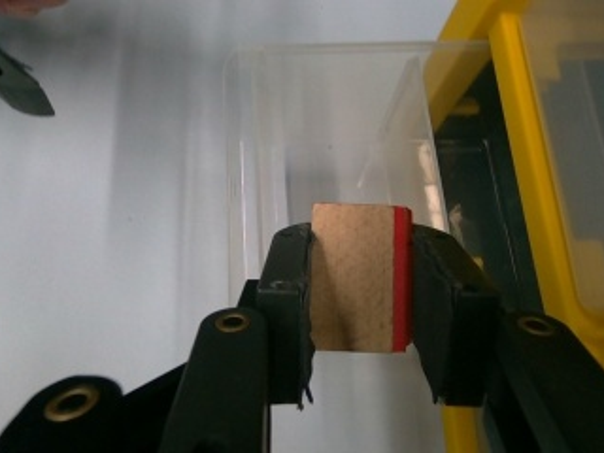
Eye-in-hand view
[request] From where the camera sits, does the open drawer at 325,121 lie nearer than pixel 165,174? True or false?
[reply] true
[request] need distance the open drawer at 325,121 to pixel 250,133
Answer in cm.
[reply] approximately 6.7 centimetres
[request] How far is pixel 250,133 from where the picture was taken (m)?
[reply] approximately 0.159 metres
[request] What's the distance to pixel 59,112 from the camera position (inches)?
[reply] approximately 10.3 inches
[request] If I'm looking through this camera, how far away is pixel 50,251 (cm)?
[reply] approximately 23.7 centimetres
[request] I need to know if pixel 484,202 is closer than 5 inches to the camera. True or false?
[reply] false
